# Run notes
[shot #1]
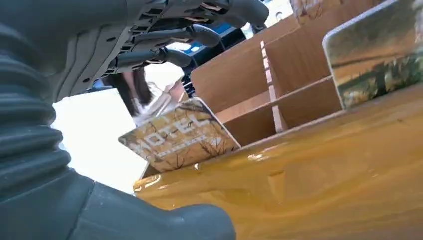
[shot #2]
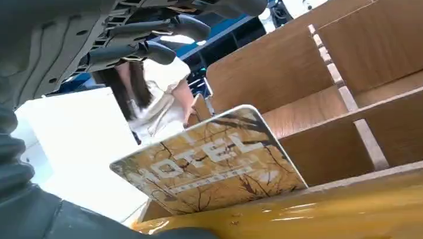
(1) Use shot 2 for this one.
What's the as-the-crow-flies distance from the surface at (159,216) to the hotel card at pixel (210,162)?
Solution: 5.7 cm
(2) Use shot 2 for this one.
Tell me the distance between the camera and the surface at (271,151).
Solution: 7.2 cm
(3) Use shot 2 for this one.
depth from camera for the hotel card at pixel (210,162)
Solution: 7.8 cm
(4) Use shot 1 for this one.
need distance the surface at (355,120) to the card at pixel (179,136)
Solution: 8.0 cm
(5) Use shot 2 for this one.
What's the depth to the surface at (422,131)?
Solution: 8.8 cm
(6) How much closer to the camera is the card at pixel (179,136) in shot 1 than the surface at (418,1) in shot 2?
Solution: 3.9 cm
